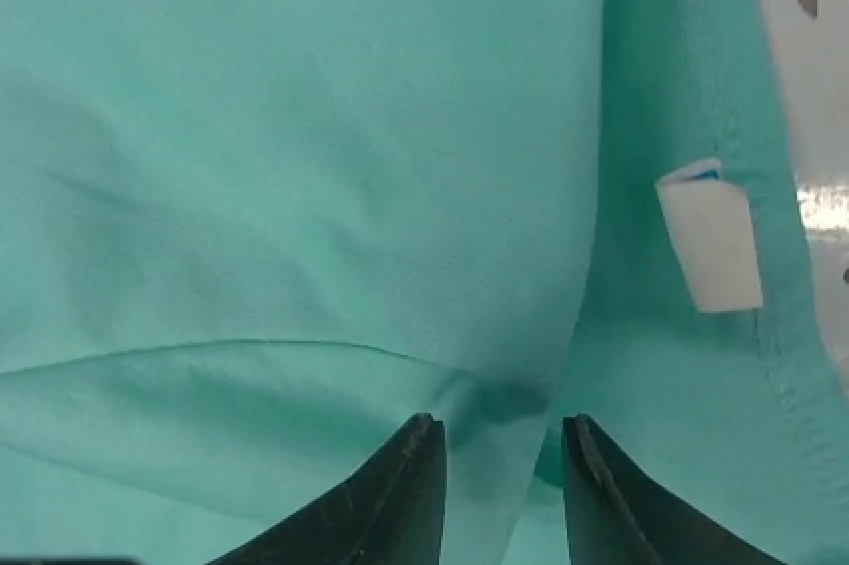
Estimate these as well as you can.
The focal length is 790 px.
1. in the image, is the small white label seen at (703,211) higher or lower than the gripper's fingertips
higher
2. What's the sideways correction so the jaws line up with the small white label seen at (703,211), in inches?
1.5 inches right
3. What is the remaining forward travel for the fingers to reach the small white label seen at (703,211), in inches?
1.4 inches
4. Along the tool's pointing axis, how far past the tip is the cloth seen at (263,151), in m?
0.052 meters
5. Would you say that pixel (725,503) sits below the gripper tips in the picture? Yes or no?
yes
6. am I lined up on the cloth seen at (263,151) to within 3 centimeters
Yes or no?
no
